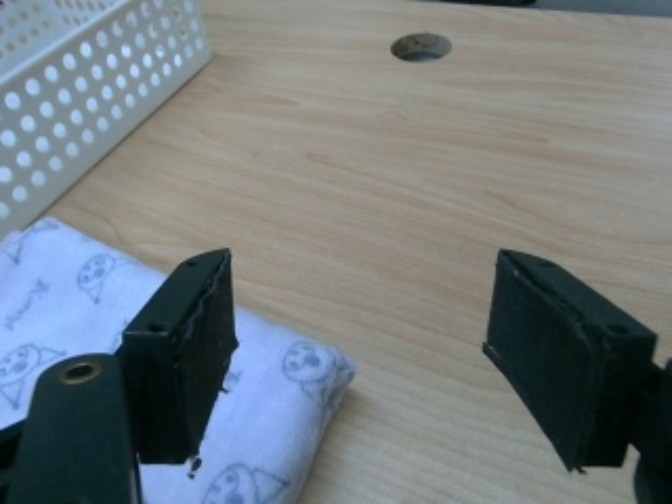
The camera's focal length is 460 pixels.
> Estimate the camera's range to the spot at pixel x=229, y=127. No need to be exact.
About 33 cm
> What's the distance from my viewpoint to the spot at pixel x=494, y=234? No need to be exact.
About 24 cm
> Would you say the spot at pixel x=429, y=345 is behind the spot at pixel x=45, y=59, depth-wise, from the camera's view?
Nope
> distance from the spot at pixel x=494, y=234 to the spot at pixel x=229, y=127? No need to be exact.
About 20 cm
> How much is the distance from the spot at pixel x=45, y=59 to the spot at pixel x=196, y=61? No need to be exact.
About 14 cm
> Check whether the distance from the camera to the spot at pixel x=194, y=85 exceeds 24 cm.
Yep
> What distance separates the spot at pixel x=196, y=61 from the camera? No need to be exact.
About 38 cm
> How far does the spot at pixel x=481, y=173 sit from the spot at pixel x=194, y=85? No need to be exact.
About 25 cm
